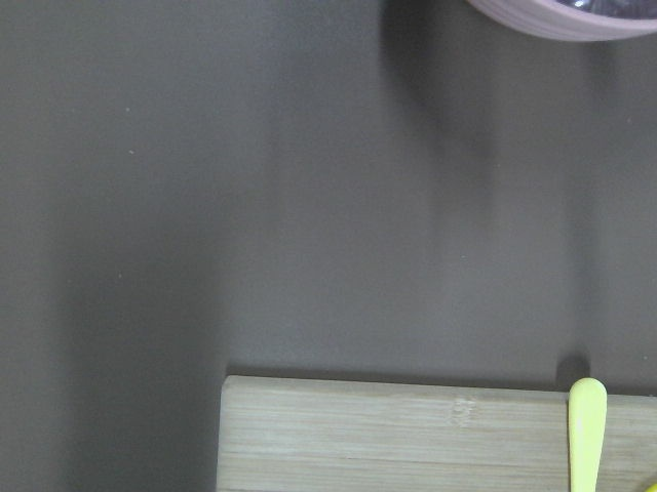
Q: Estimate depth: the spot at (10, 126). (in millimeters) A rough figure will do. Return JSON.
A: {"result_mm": 282}
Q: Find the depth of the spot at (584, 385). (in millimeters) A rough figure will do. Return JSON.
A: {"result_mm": 282}
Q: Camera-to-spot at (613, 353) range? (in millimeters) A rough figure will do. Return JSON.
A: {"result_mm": 302}
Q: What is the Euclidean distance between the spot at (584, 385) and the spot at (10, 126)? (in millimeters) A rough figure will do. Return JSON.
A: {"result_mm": 375}
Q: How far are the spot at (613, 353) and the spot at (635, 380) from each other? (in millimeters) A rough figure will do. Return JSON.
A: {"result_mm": 24}
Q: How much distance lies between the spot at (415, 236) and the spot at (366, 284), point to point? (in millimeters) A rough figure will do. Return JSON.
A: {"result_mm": 42}
